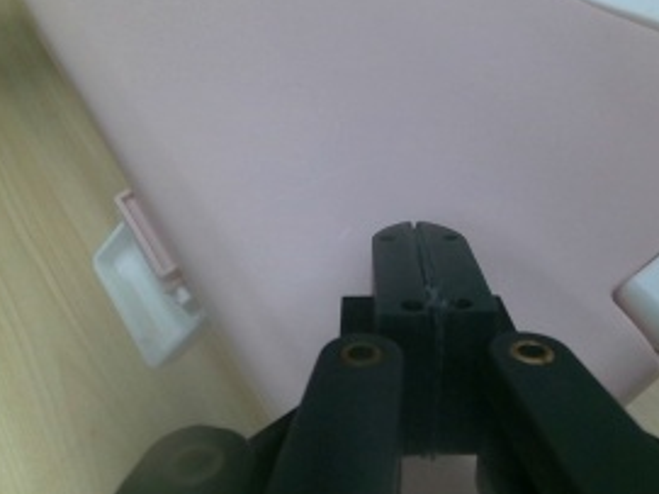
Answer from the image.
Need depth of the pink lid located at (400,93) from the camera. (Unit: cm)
Roughly 12.4 cm from the viewpoint.

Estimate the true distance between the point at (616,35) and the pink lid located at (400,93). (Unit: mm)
Somewhere around 51 mm.

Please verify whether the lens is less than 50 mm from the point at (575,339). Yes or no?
No.

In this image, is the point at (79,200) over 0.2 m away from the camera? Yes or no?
Yes.

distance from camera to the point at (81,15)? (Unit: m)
Somewhere near 0.152 m.

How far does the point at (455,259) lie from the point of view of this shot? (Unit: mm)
It's roughly 88 mm from the lens.

